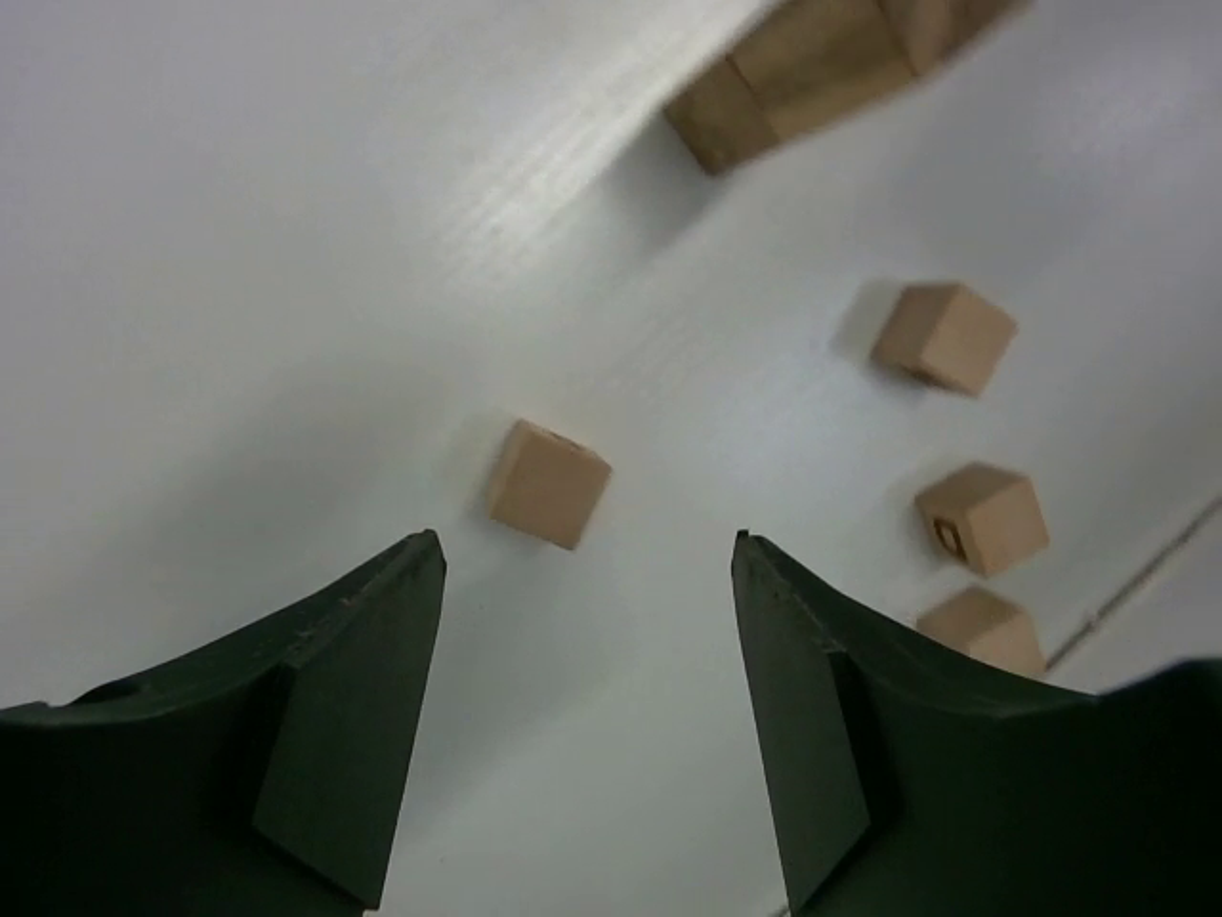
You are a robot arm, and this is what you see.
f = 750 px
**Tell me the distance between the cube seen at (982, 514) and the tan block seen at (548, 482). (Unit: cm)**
around 15.8cm

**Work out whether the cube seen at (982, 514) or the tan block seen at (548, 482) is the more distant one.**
the cube

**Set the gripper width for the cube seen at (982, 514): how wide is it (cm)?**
around 4.0cm

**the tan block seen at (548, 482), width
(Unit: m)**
around 0.033m

